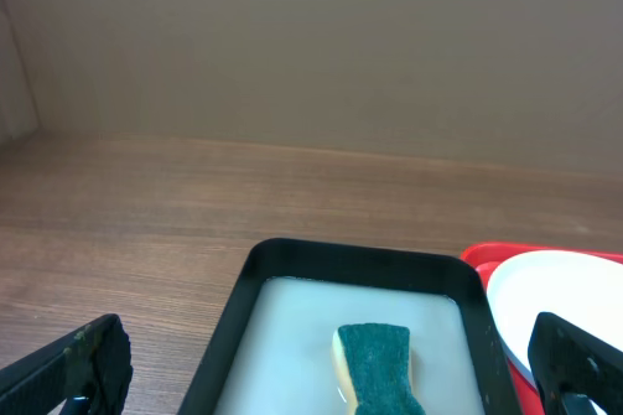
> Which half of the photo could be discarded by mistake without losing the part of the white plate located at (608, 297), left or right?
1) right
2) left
2) left
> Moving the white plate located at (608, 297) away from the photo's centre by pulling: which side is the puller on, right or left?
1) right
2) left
1) right
